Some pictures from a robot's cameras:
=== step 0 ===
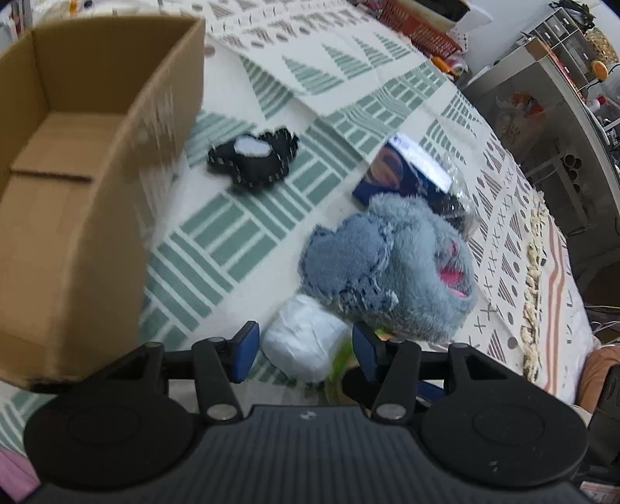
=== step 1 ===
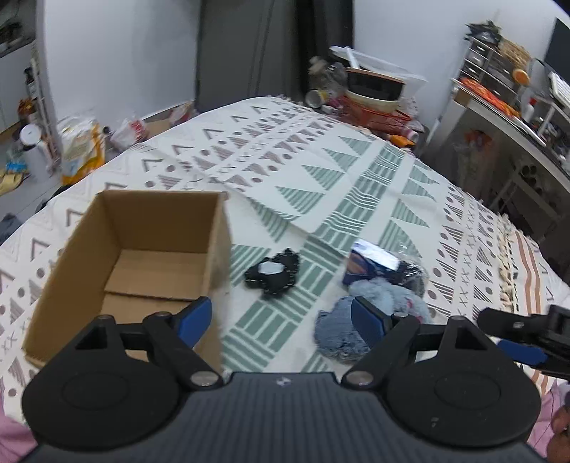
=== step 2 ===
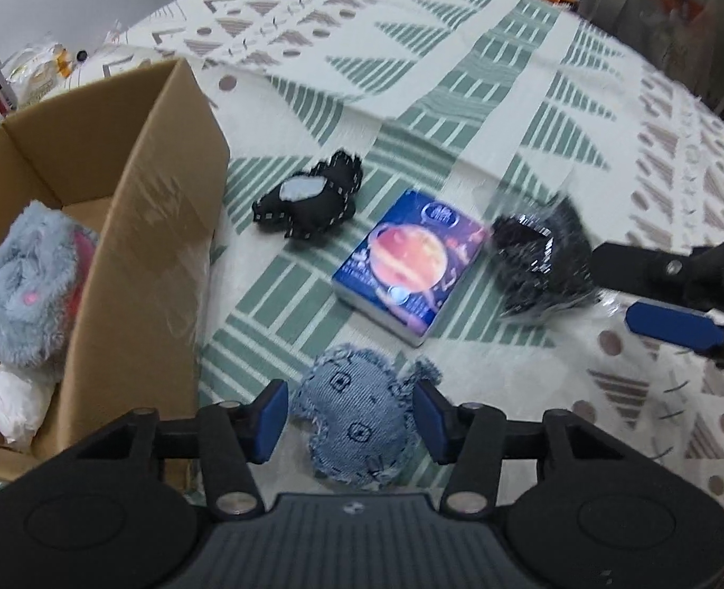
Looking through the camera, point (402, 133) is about 9 in away.
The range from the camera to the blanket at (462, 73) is 12 in.
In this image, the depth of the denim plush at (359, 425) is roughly 6 in.
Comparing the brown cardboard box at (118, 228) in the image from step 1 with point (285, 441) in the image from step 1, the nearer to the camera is point (285, 441) in the image from step 1.
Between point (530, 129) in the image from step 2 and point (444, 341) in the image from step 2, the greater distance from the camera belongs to point (530, 129) in the image from step 2.
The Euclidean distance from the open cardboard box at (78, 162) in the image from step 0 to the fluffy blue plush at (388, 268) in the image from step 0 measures 9 in.
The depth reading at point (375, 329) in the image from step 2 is 8 in.
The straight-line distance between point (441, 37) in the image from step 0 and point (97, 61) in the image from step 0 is 25 in.
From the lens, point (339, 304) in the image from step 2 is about 8 in away.
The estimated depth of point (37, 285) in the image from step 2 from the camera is 5 in.
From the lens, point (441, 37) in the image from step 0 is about 17 in away.
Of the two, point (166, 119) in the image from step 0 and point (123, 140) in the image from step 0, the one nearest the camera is point (123, 140) in the image from step 0.
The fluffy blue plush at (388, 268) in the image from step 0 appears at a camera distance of 6 in.
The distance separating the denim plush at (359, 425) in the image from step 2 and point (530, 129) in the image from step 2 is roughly 9 in.
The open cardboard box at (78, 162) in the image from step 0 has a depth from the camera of 6 in.
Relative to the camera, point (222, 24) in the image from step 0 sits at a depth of 10 in.
